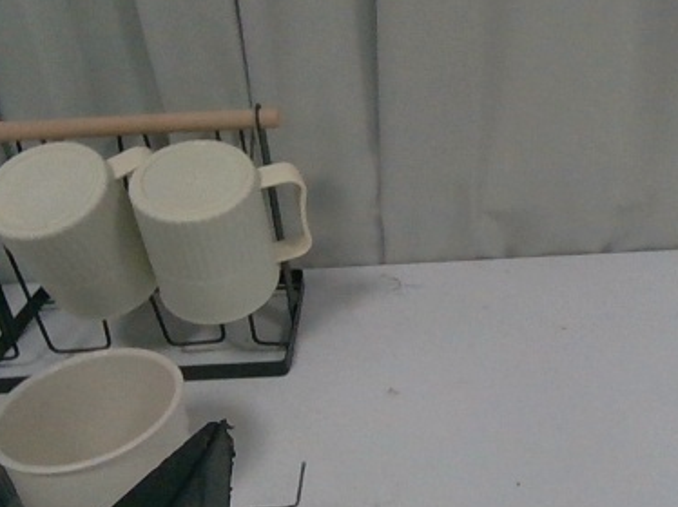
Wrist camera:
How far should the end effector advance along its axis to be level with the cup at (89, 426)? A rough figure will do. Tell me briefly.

Roughly 24 cm ahead of the tips.

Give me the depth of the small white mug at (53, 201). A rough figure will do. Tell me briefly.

Roughly 42 cm.

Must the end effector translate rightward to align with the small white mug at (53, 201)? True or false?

False.

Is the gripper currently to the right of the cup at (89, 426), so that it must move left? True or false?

True.

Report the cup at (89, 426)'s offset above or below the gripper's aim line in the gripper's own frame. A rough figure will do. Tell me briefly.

Move the gripper 22 cm down.

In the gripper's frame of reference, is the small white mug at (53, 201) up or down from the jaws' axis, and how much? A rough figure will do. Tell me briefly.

Go 11 cm down.

